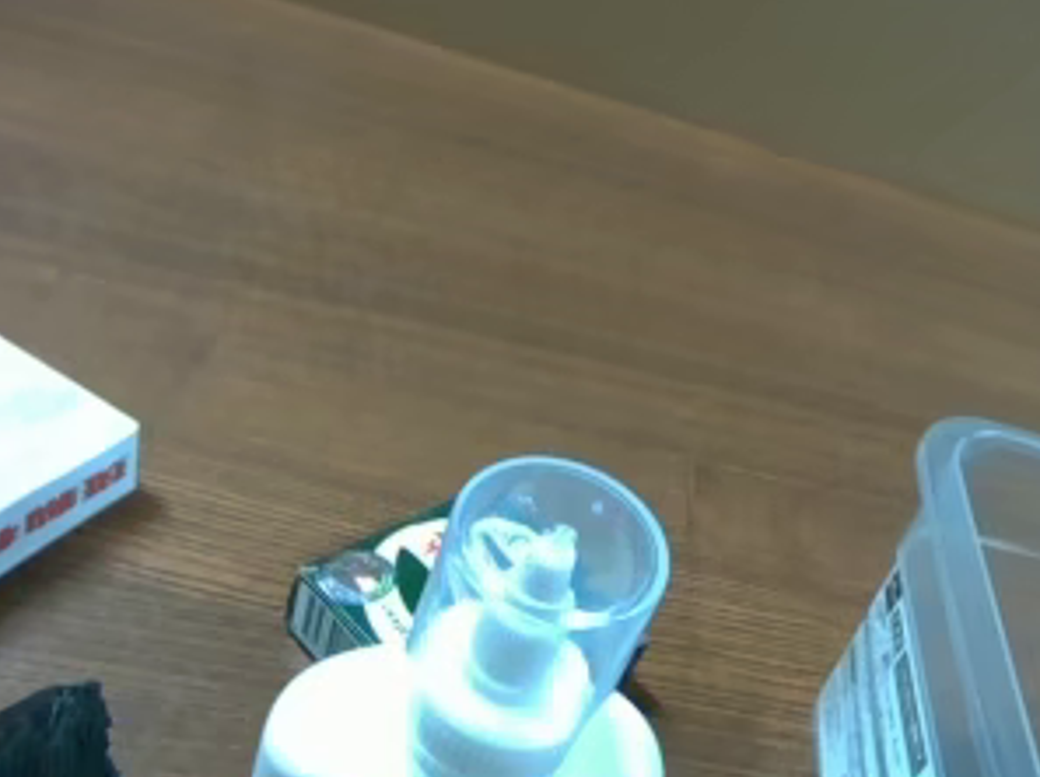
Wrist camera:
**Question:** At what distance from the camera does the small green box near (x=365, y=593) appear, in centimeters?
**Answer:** Roughly 27.4 cm from the viewpoint.

